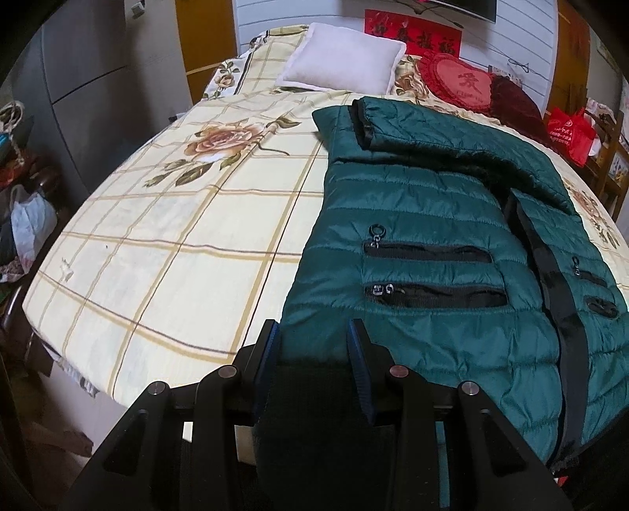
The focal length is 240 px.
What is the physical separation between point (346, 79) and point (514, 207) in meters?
0.718

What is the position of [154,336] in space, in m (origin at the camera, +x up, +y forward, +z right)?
(-0.062, 0.167, -0.137)

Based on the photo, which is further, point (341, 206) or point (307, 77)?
point (307, 77)

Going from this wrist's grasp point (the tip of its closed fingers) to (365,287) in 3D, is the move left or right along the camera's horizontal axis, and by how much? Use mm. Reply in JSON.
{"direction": "right", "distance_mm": 34}

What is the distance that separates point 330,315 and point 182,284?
0.142m

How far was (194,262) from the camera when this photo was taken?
0.710 feet

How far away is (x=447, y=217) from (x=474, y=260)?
5.6cm

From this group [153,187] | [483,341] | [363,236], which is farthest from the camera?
[153,187]

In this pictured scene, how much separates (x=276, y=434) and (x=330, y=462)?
0.106 feet

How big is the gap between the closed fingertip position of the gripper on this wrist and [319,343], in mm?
14

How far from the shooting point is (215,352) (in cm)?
16.2

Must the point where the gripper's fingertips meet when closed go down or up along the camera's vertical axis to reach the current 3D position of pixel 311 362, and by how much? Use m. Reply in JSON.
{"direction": "down", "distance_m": 0.021}

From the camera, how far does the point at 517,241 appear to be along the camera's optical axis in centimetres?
17.2

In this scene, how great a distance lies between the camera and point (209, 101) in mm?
556

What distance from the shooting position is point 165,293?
0.194m

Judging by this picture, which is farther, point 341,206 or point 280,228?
point 280,228

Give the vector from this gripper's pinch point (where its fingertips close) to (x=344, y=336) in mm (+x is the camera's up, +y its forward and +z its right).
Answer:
(-8, 7, 18)

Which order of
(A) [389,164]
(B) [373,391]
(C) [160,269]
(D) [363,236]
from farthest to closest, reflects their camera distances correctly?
(A) [389,164] → (C) [160,269] → (D) [363,236] → (B) [373,391]

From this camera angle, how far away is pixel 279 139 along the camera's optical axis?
38.2 centimetres

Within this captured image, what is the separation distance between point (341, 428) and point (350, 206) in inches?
7.01

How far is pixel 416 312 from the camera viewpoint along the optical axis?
5.61 inches

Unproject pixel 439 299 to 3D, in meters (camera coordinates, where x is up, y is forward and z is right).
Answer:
(-0.024, 0.147, 0.084)

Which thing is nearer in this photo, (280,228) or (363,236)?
(363,236)

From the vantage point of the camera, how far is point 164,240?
0.238m

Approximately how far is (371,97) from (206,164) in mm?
275

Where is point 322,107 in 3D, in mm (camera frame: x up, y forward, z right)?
(391, 513, 21)

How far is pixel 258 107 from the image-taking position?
52.8cm
